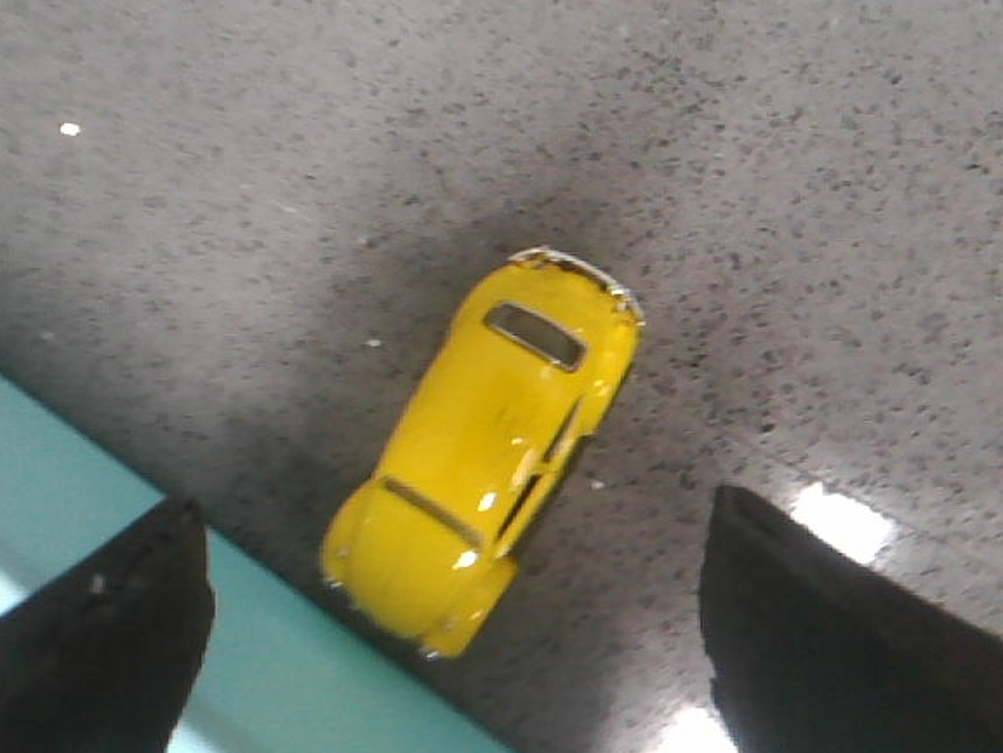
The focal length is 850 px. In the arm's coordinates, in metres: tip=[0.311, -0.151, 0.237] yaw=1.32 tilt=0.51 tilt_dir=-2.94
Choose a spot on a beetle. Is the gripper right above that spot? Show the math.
Beetle: pixel (482, 447)
Spot straight below the gripper: (526, 526)
Error right in the image ≈ -0.009 m
Error up in the image ≈ 0.018 m
Image right, in the arm's axes = (cos(yaw), sin(yaw)) = (cos(1.32), sin(1.32)) = (0.248, 0.969)
Image up, in the arm's axes = (-sin(yaw), cos(yaw)) = (-0.969, 0.248)
Move = error right × image right + error up × image up = -0.009 × (0.248, 0.969) + 0.018 × (-0.969, 0.248) = (-0.020, -0.004) m
Target = tip + move = (0.311, -0.151) + (-0.020, -0.004) = (0.291, -0.155) m
Length of the move = √((-0.020)² + (-0.004)²) = 0.02040 m
Lined up (within 0.02 m)? 0.02040 ≥ 0.02, so no
